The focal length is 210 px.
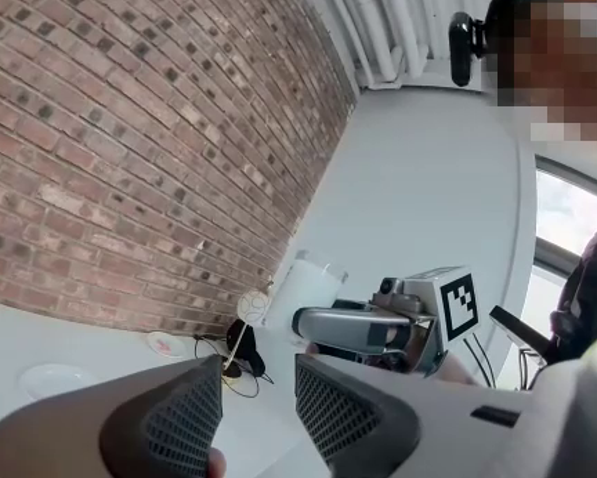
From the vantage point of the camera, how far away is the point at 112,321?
48.8cm

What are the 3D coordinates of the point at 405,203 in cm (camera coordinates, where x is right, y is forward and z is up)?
(56.0, 106.7, 18.6)

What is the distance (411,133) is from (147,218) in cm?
147.6

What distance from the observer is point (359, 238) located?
108.6 centimetres

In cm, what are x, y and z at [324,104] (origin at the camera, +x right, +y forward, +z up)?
(17.1, 113.5, 78.3)

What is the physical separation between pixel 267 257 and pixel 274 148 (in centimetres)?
54.1

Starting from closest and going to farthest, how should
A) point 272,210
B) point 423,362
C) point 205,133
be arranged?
point 423,362
point 205,133
point 272,210

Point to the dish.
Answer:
(55, 379)

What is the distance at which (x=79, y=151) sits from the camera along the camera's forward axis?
0.331 meters

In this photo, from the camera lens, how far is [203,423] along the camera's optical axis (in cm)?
6.6

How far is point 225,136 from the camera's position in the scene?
2.274 feet

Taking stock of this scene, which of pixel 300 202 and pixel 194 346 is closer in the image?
pixel 194 346

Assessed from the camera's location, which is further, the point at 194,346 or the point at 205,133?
the point at 194,346

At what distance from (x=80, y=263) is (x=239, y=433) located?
0.667m

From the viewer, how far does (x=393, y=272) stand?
0.961 m

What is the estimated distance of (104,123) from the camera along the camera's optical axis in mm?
365

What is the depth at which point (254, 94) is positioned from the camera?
2.432ft

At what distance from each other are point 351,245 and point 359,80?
1.278m
